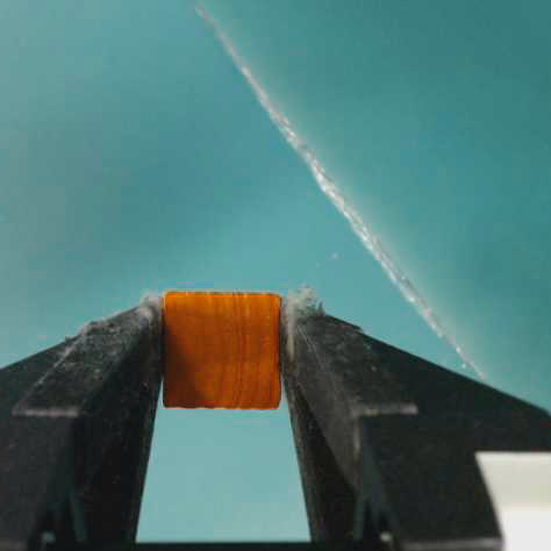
(1) Determine the physical width of the orange block. Tell me briefly.
Solution: It's about 22 millimetres across.
(2) Camera-to-orange block range? Tell me briefly.
Solution: It's about 140 millimetres away.
